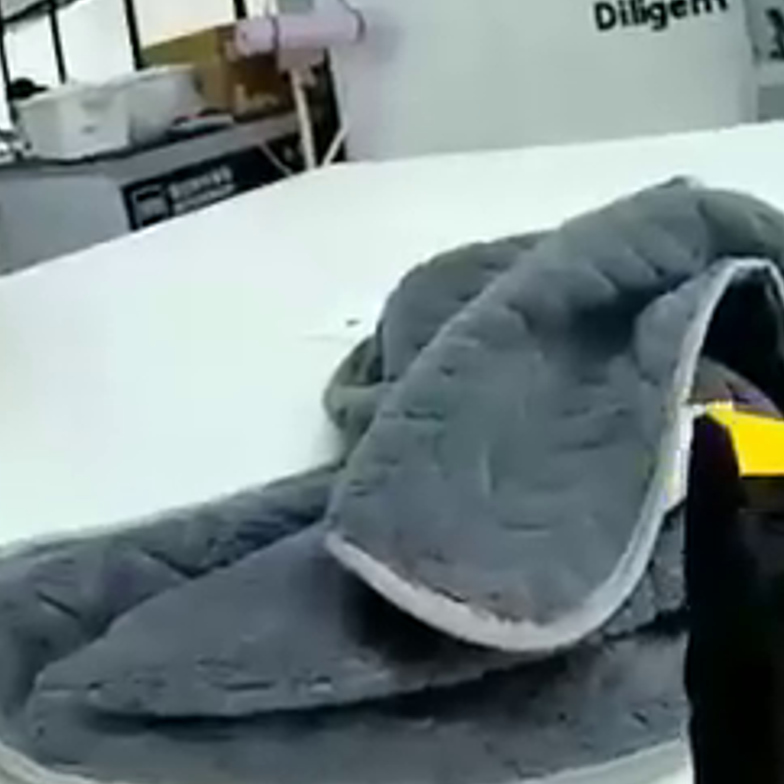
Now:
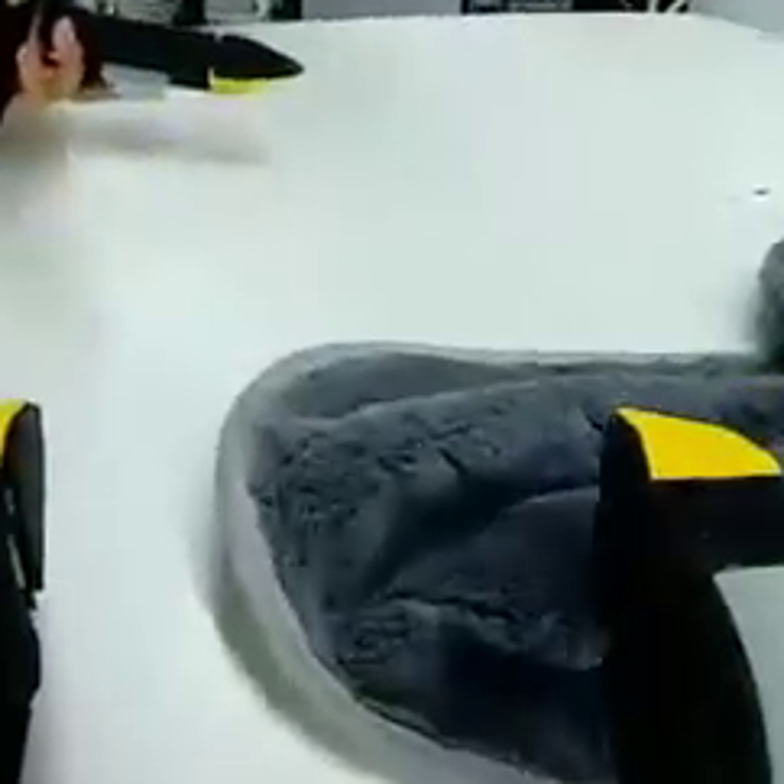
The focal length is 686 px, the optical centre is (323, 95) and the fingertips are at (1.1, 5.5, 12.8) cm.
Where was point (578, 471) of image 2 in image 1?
[157, 585]
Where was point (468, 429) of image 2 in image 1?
[50, 576]
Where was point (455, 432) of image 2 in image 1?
[40, 580]
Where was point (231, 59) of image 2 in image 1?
out of view
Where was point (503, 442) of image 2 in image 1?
[80, 579]
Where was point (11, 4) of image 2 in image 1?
out of view
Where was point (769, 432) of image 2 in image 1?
[307, 523]
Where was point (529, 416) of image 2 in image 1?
[93, 559]
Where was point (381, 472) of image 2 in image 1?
out of view
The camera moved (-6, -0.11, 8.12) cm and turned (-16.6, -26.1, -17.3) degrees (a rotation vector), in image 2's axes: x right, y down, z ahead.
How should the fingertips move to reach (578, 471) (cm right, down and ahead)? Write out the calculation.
In image 1: (157, 585)
Lens distortion: too large to triangulate
Depth ≈ 13.3 cm
Right of the camera ≈ 5.9 cm
Down from the camera ≈ 8.6 cm
Offset = (right, down, depth) - fingertips = (5.9, 8.6, 13.3) - (1.1, 5.5, 12.8) = (4.8, 3.1, 0.5) cm
Between the fingers? no
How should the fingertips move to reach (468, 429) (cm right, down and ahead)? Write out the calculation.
In image 1: (50, 576)
Lens distortion: too large to triangulate
Depth ≈ 13.7 cm
Right of the camera ≈ 3.2 cm
Down from the camera ≈ 7.4 cm
Offset = (right, down, depth) - fingertips = (3.2, 7.4, 13.7) - (1.1, 5.5, 12.8) = (2.1, 1.9, 0.9) cm
Between the fingers? no
